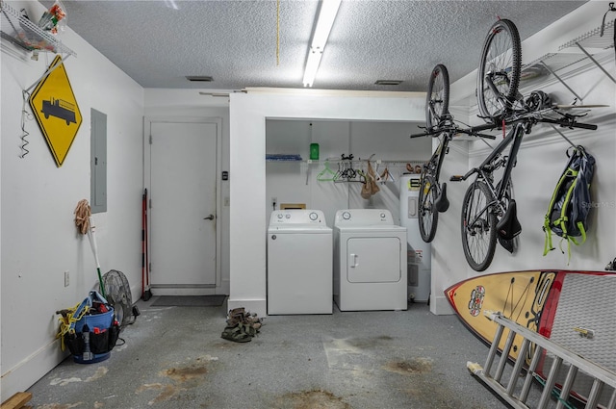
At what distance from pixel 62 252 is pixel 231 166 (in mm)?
1673

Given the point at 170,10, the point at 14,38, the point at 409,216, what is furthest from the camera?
the point at 409,216

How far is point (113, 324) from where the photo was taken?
2.80 metres

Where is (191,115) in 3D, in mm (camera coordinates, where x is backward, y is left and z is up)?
(-4551, 1438, 1089)

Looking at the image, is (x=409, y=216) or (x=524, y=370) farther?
(x=409, y=216)

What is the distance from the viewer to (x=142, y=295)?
438 centimetres

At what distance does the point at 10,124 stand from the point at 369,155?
12.4 ft

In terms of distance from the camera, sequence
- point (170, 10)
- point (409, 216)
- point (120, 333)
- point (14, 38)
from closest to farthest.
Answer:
point (14, 38) → point (170, 10) → point (120, 333) → point (409, 216)

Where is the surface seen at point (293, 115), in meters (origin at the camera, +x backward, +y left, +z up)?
(-3.89, 0.16, 0.94)

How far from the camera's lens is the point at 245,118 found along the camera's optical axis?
151 inches

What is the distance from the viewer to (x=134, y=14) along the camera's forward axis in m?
2.63

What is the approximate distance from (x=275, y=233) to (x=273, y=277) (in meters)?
0.46

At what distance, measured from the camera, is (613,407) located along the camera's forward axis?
1732mm

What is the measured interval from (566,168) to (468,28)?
1.26m

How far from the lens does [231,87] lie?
4426 millimetres

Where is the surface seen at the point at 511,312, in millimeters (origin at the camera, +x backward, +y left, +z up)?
(-2656, -1461, -774)

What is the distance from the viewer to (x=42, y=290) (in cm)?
249

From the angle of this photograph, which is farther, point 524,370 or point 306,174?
point 306,174

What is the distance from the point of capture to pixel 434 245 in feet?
13.2

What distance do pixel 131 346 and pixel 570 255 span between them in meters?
3.37

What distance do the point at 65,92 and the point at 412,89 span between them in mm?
3571

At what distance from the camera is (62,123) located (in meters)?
2.69

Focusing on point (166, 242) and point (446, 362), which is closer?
point (446, 362)
